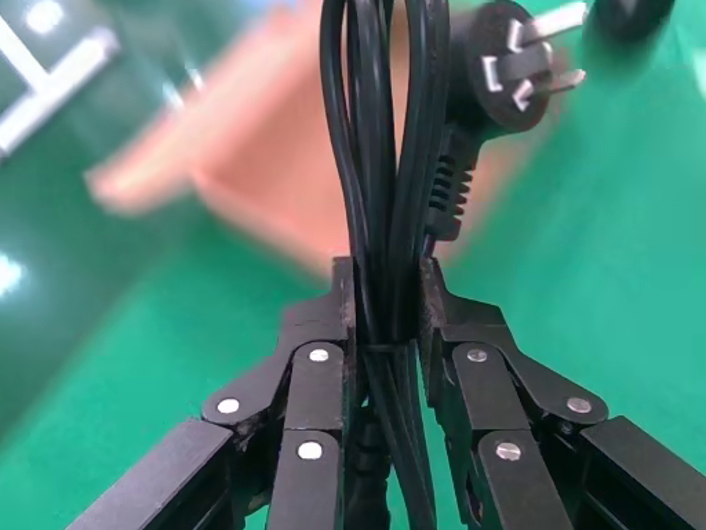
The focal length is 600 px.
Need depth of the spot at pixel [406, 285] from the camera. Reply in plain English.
Measured from the camera, the spot at pixel [406, 285] is 0.156 m away.
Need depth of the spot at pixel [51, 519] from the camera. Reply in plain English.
Measured from the camera, the spot at pixel [51, 519] is 0.394 m away.
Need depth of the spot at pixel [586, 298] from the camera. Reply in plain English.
Measured from the camera, the spot at pixel [586, 298] is 0.402 m away.
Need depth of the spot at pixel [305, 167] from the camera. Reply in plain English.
Measured from the camera, the spot at pixel [305, 167] is 0.483 m away.
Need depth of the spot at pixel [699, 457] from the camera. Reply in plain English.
Measured from the camera, the spot at pixel [699, 457] is 0.352 m away.
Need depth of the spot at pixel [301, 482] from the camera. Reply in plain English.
Measured from the camera, the spot at pixel [301, 482] is 0.090 m away.
